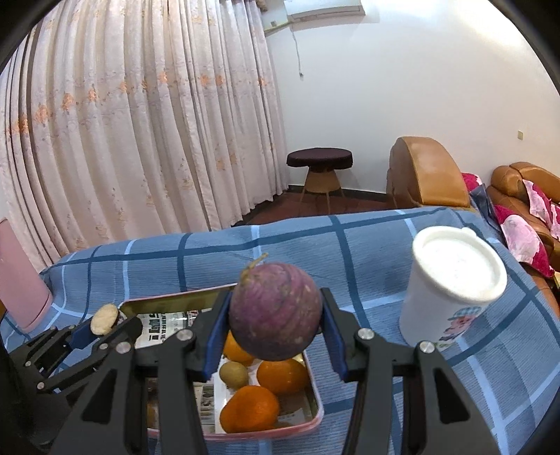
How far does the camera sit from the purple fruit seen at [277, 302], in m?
The camera is 0.086 meters from the purple fruit seen at [277, 302].

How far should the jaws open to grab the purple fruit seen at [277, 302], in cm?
About 4.1 centimeters, judging by the image.

